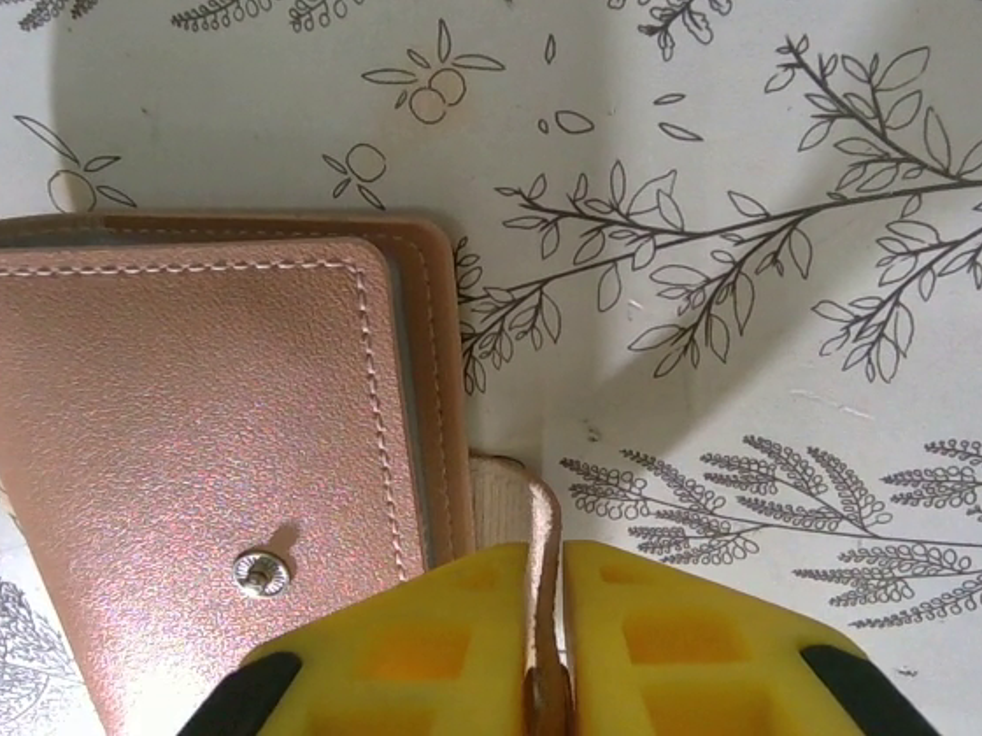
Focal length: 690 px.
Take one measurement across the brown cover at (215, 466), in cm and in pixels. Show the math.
Physical size ≈ 7.2 cm
Opposite edges: (6, 483), (464, 448)
Size in pixels = sqrt((464 - 6)^2 + (483 - 448)^2) = 459 px
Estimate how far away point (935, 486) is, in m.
0.101
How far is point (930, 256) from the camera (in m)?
0.090
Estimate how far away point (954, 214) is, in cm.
8.7
